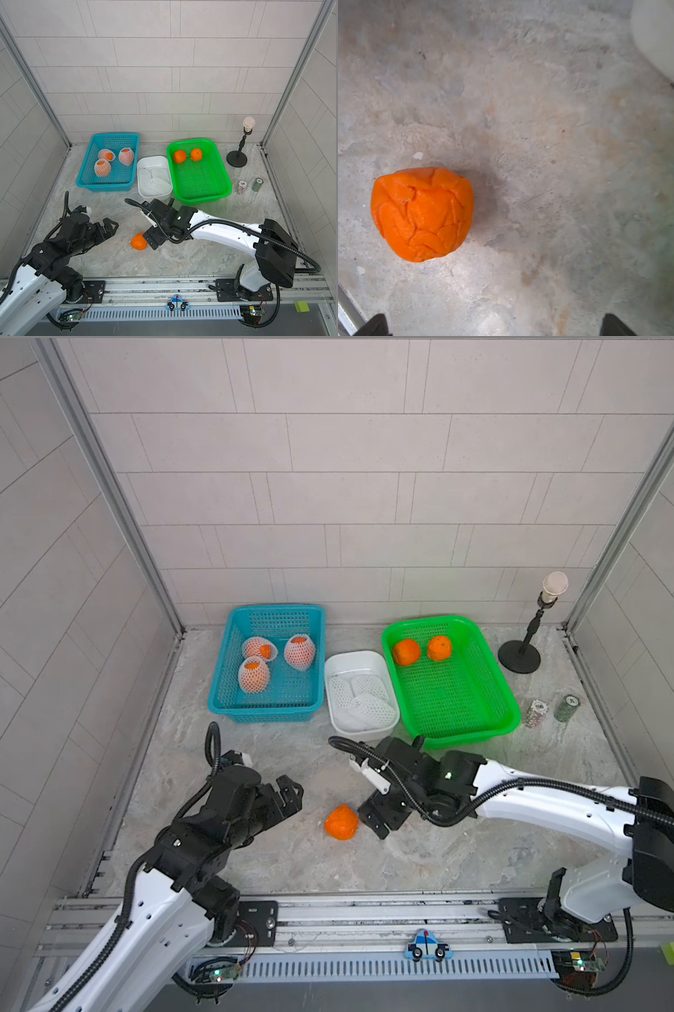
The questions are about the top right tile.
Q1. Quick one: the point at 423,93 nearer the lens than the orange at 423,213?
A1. No.

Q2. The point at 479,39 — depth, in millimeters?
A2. 219 millimeters.

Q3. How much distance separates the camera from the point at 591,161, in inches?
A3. 7.9 inches.

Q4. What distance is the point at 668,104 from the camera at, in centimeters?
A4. 20.3 centimeters.

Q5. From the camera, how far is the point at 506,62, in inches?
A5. 8.5 inches.

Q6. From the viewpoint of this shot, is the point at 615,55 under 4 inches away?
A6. No.

